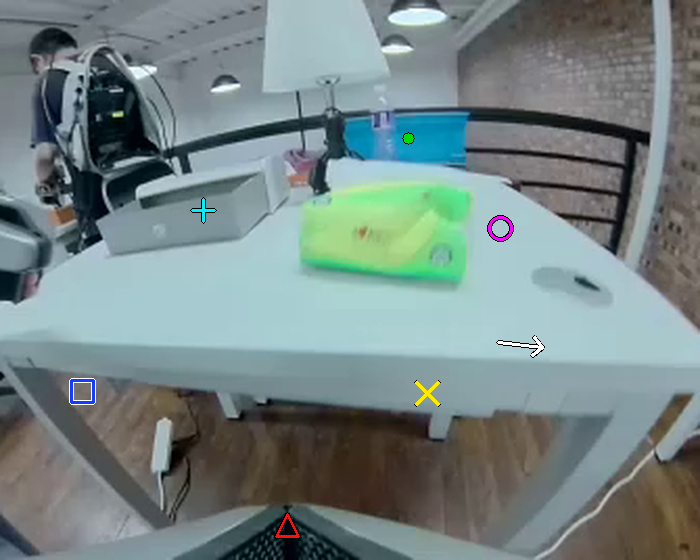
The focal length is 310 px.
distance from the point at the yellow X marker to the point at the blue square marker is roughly 173.9 cm
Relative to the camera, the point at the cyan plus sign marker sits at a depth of 37.7 cm.
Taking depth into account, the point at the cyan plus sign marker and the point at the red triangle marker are 37.7 cm apart.
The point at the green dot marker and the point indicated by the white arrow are 90.6 cm apart.
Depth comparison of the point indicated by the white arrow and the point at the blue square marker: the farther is the point at the blue square marker.
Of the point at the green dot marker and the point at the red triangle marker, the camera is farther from the point at the green dot marker.
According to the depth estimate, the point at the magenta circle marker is 37.0 cm from the camera.
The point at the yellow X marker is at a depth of 17.9 cm.
